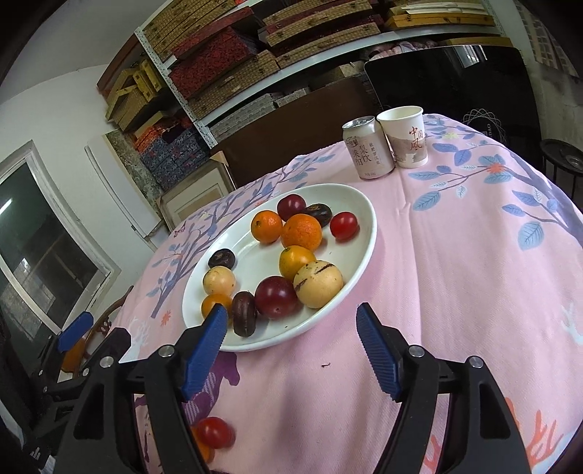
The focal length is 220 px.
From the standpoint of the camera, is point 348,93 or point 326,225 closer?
point 326,225

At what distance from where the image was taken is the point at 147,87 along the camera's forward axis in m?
0.94

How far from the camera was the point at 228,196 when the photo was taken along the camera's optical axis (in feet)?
2.03

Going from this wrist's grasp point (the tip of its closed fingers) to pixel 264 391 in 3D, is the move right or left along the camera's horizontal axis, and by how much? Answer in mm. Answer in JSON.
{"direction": "left", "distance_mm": 25}

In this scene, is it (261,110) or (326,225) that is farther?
(261,110)

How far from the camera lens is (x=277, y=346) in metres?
0.19

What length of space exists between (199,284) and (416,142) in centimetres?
36.9

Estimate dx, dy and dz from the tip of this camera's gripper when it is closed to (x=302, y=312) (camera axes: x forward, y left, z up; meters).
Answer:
(0.068, -0.007, -0.021)

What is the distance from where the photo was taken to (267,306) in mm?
187

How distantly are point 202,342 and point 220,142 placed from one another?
125.8cm

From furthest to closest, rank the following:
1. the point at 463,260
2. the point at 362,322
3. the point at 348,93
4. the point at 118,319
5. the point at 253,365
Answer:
the point at 348,93 → the point at 118,319 → the point at 253,365 → the point at 463,260 → the point at 362,322

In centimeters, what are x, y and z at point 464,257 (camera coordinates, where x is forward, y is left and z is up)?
(14.9, -14.5, -0.8)

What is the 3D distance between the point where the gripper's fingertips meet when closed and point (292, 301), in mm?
60

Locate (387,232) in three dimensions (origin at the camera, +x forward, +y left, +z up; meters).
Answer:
(0.226, -0.101, 0.017)

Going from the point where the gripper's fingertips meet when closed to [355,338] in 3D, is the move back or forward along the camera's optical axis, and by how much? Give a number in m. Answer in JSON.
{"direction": "forward", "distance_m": 0.033}

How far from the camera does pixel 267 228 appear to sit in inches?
11.47

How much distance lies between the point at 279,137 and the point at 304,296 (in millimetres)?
1055

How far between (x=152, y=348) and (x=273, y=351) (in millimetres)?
231

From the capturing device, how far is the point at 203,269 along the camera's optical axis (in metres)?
0.32

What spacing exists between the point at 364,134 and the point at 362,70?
963 mm

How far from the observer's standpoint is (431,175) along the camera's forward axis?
248 millimetres

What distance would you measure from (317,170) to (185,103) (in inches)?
41.77

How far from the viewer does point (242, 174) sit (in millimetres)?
1184

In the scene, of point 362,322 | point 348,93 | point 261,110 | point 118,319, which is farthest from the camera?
point 261,110

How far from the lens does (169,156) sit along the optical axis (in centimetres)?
128.4

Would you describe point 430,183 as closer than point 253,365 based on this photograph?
No

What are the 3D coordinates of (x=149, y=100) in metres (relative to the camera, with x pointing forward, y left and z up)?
(0.998, 0.931, 0.965)
